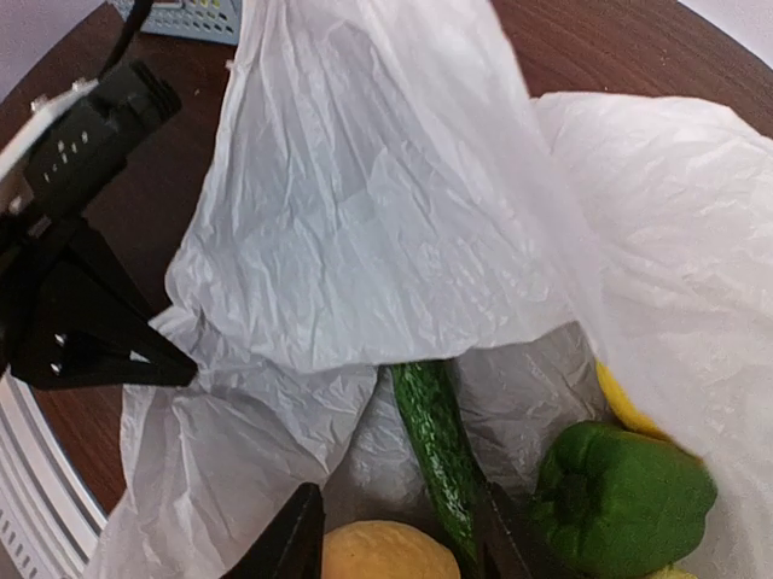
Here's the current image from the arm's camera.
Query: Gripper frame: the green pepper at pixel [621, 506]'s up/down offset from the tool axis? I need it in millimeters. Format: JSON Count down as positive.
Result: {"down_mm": 36}
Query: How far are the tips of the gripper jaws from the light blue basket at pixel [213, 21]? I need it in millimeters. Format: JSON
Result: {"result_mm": 358}
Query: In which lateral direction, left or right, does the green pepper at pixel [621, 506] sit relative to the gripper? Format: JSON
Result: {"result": "right"}
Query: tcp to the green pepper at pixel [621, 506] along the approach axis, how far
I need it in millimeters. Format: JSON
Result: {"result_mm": 16}
